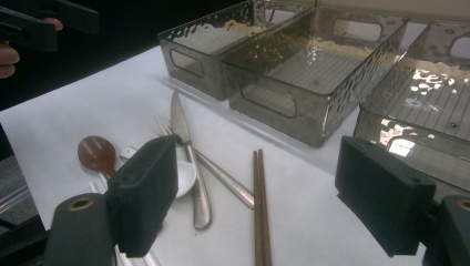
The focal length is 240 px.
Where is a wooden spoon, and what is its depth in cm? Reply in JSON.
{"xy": [96, 151], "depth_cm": 28.9}
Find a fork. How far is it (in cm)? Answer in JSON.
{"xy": [234, 185], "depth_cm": 25.9}
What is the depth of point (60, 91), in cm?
46.5
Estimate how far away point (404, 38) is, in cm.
40.7
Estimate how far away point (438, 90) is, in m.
0.342
